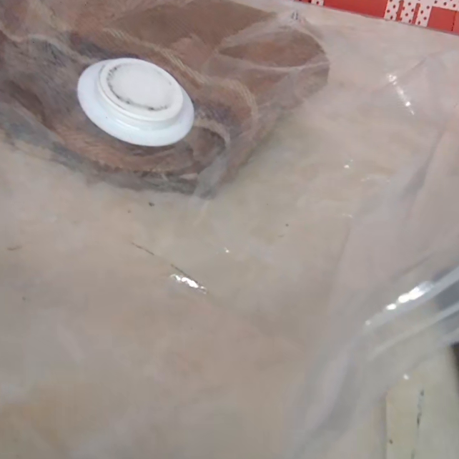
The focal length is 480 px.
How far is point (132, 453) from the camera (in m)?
0.169
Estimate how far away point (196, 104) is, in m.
0.269
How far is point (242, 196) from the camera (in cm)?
26.1
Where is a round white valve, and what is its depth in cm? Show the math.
Location: (133, 99)
Edges: (78, 82), (193, 120)
Span in pixels = √((193 − 78)² + (120 − 82)²) = 121 px
Real span ≈ 5.9 cm
Depth = focal length × real span ÷ span in pixels = 480 × 5.9 ÷ 121 = 23.4 cm
